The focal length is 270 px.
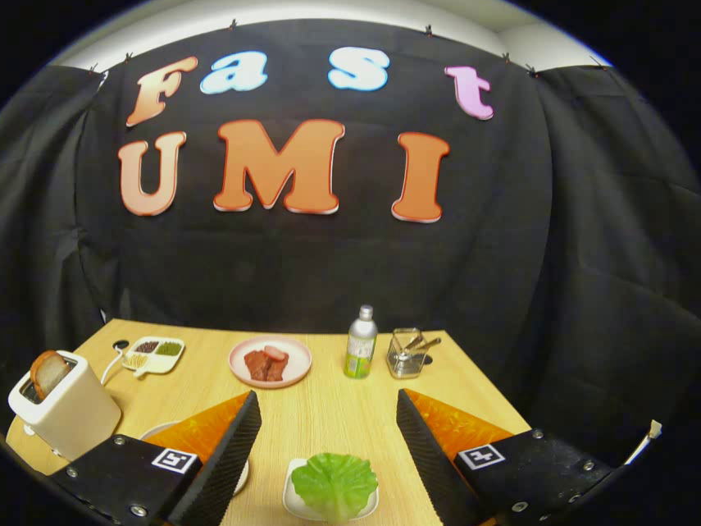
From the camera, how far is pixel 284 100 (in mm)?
649

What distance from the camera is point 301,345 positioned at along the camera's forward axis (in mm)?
667

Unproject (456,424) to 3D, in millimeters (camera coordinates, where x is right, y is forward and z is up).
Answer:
(49, 91, -79)

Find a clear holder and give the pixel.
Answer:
(406, 354)

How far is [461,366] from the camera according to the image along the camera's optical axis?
24.59 inches

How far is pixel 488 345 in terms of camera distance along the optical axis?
84.9 cm

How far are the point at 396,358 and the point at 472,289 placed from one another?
410mm

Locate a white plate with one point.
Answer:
[242, 478]

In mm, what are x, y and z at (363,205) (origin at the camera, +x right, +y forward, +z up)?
(39, 747, 187)

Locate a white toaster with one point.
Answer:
(66, 407)

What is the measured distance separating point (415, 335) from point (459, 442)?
0.569 metres

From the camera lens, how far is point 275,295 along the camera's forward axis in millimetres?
799

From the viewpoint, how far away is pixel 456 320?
847 millimetres

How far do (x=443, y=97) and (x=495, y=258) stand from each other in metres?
0.630

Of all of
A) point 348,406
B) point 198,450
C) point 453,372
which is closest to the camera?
point 198,450

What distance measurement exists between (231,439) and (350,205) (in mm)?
721

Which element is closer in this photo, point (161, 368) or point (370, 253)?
point (161, 368)

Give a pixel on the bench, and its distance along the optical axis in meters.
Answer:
[321, 415], 0.433 meters

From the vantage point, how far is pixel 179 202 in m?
0.706

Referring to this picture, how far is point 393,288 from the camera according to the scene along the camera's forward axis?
812 millimetres

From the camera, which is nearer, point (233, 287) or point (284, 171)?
point (284, 171)

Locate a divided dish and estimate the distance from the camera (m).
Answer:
(154, 354), 0.515 m

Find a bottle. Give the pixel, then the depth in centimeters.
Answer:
(361,342), 53.5 centimeters
